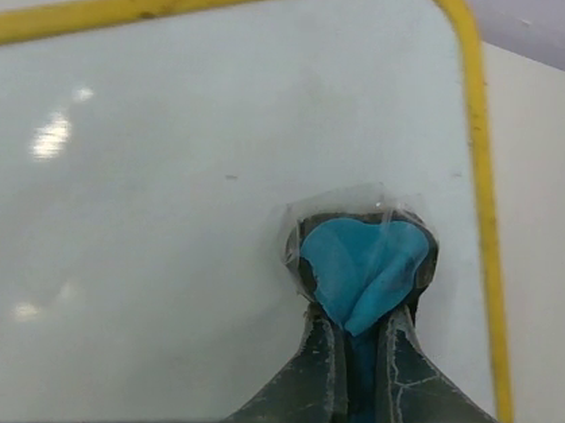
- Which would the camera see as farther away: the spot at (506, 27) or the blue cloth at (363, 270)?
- the spot at (506, 27)
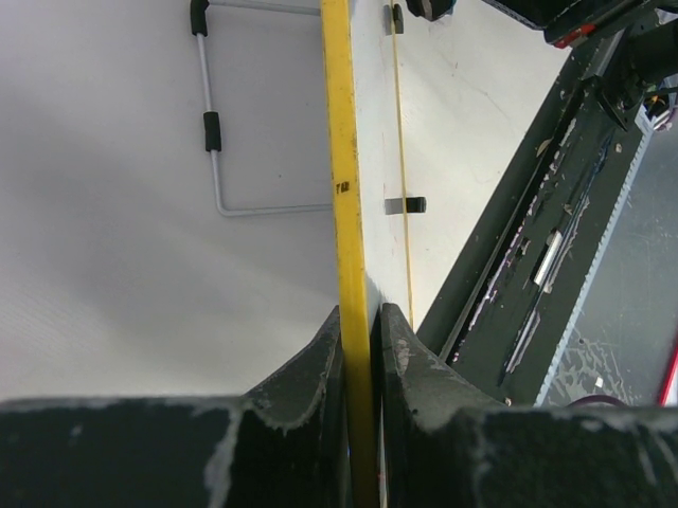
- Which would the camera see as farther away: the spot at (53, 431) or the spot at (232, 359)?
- the spot at (232, 359)
